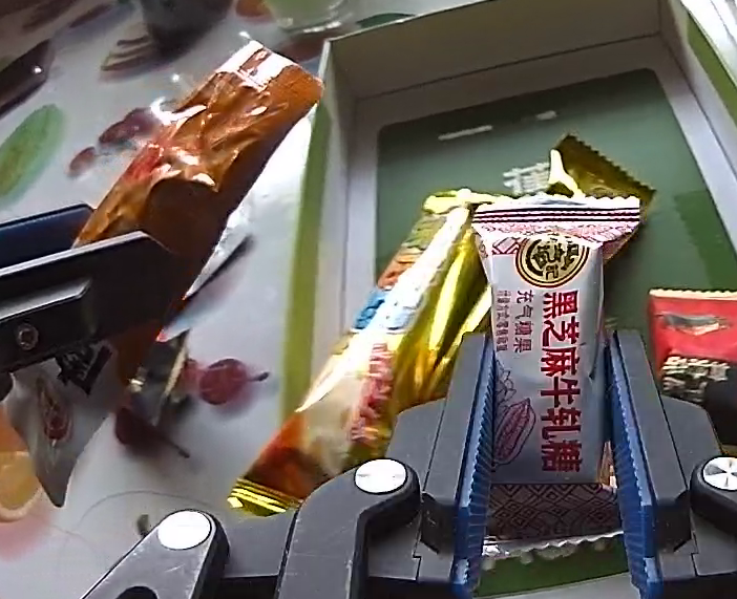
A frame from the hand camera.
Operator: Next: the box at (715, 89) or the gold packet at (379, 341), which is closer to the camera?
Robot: The gold packet.
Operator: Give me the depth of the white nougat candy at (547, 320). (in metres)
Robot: About 0.112m.
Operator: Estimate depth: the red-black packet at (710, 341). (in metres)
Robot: About 0.145m.
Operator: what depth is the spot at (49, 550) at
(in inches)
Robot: About 8.5in.
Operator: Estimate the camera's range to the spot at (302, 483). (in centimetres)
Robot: About 14.5cm.
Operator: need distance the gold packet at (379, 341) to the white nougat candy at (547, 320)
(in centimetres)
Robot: About 6.0cm.
